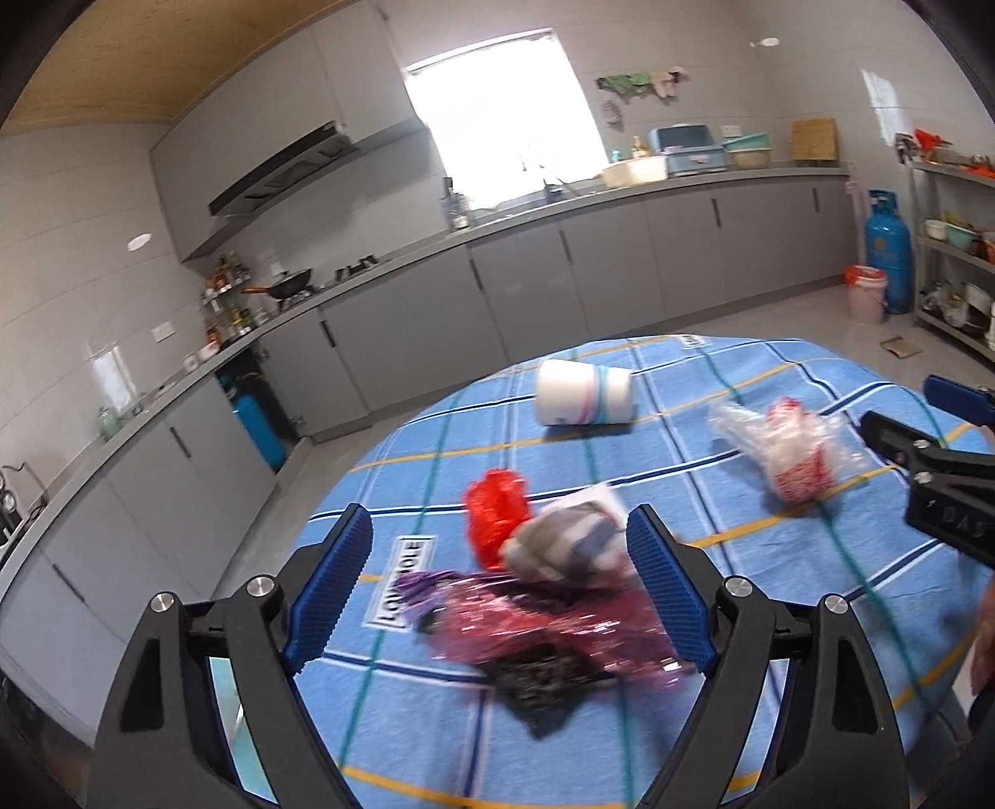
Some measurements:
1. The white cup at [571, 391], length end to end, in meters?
I'd put the white cup at [571, 391] at 0.089 m.
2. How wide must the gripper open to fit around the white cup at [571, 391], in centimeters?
Approximately 5.7 cm.
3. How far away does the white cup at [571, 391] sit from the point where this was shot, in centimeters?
I'd say 34.8 cm.
